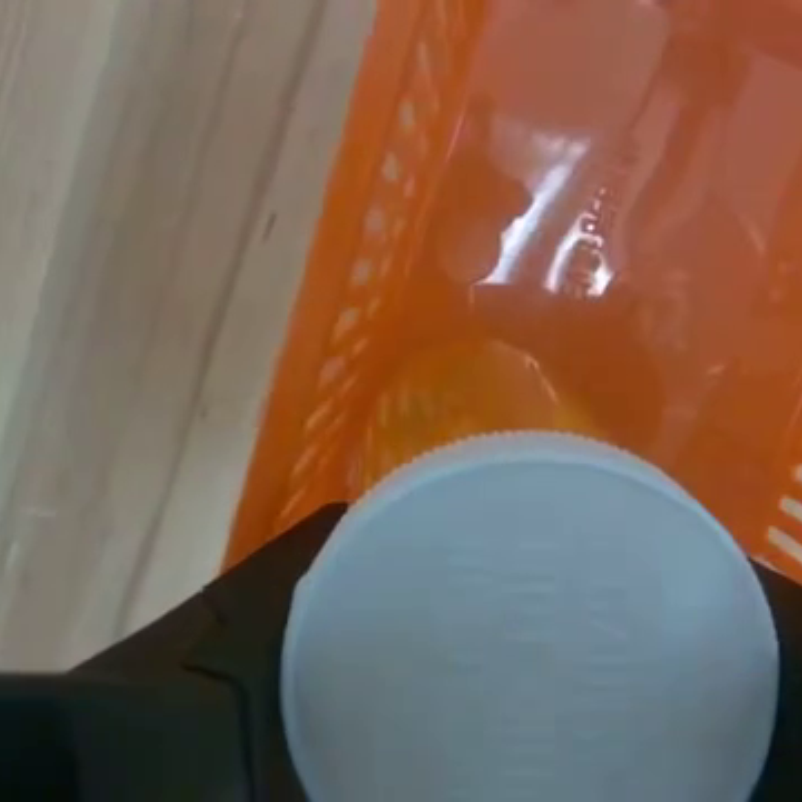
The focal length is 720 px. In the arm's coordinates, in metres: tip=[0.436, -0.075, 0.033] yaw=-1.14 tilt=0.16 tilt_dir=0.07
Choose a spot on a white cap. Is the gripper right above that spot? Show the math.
White cap: at (533, 644)
Going straight down, the gripper lands at: (485, 528)
Error right in the picture ≈ -0.003 m
Error up in the picture ≈ 0.007 m, after correcting for the viewing angle (in raw pixels, the point is below the landing spot)
Picture right, in the arm's axes = (cos(yaw), sin(yaw)) = (cos(-1.14), sin(-1.14)) = (0.418, -0.909)
Picture up, in the arm's axes = (-sin(yaw), cos(yaw)) = (0.909, 0.418)
Move = error right * picture right + error up * picture up = -0.003 * (0.418, -0.909) + 0.007 * (0.909, 0.418) = (0.005, 0.006) m
Target = tip + move = (0.436, -0.075) + (0.005, 0.006) = (0.441, -0.069) m
Length of the move = sqrt(0.005^2 + 0.006^2) = 0.008 m
Lined up (within 0.02 m)? 0.008 < 0.02, so yes
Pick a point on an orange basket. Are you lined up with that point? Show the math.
Orange basket: at (760, 203)
Going straight down, the gripper lands at: (485, 528)
Error right in the picture ≈ 0.057 m
Error up in the picture ≈ 0.051 m
Picture right, in the arm's axes = (cos(yaw), sin(yaw)) = (cos(-1.14), sin(-1.14)) = (0.418, -0.909)
Picture up, in the arm's axes = (-sin(yaw), cos(yaw)) = (0.909, 0.418)
Move = error right * picture right + error up * picture up = 0.057 * (0.418, -0.909) + 0.051 * (0.909, 0.418) = (0.070, -0.030) m
Target = tip + move = (0.436, -0.075) + (0.070, -0.030) = (0.506, -0.105) m
Length of the move = sqrt(0.070^2 + (-0.030)^2) = 0.076 m
Lined up (within 0.02 m)? 0.076 >= 0.02, so no
